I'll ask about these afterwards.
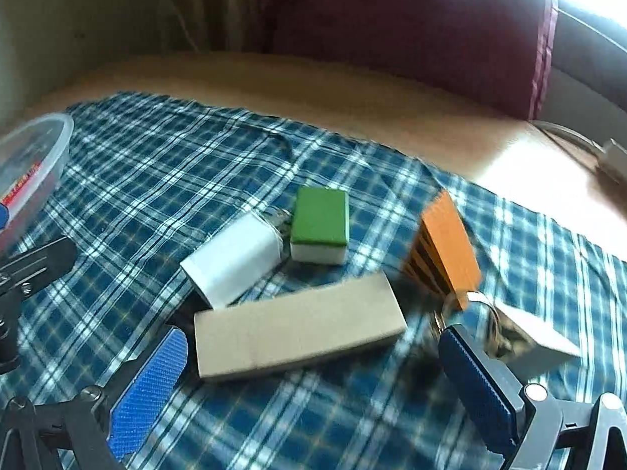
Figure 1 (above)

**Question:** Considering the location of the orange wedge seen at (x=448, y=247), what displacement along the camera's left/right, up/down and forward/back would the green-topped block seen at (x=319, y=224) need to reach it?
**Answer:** Right by 6.3 cm / down by 1.1 cm / back by 1.7 cm

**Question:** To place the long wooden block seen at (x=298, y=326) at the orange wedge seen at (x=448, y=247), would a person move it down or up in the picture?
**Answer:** Up

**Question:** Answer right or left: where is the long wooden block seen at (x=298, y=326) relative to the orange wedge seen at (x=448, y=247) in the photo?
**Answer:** Left

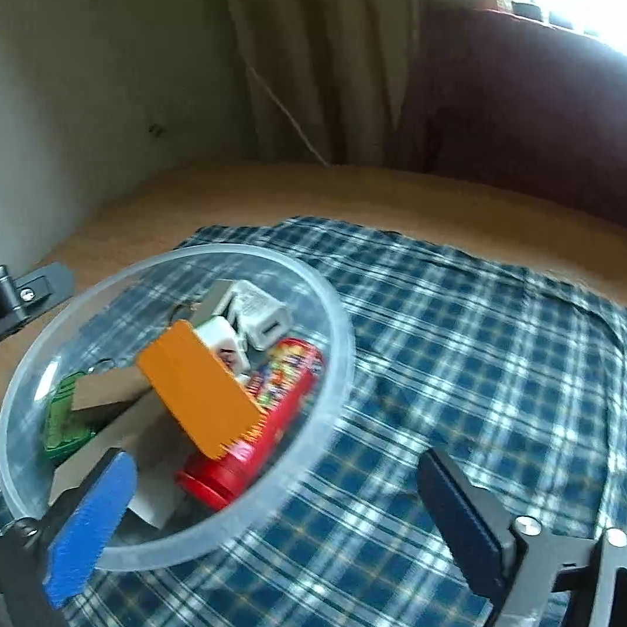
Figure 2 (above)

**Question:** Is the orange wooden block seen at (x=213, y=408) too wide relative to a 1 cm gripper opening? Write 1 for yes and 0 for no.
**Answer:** 1

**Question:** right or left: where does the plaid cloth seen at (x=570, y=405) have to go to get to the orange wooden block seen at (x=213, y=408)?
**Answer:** Left

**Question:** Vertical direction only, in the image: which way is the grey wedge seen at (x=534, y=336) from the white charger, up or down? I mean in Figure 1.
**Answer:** Down

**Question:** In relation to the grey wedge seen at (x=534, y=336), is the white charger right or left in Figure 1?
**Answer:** Left

